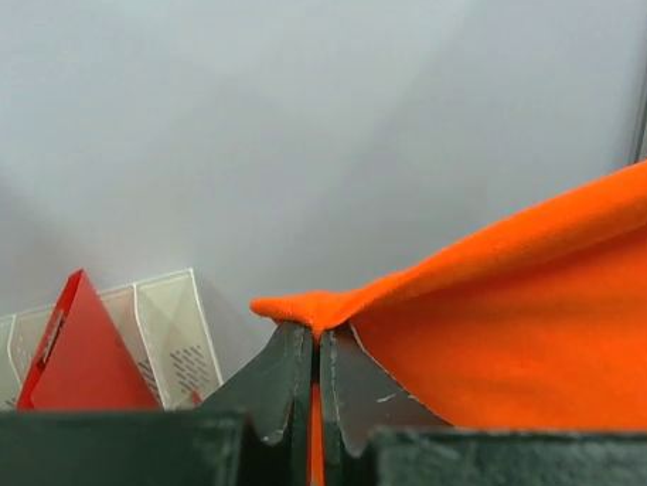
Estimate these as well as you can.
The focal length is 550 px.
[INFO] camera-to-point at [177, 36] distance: 26.0 inches
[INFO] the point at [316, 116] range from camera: 30.6 inches
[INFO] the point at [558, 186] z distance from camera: 40.1 inches
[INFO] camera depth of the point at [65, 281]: 29.4 inches
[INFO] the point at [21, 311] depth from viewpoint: 29.2 inches
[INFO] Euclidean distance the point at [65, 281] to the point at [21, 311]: 2.8 inches
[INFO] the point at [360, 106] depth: 31.3 inches
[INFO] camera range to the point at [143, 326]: 28.6 inches
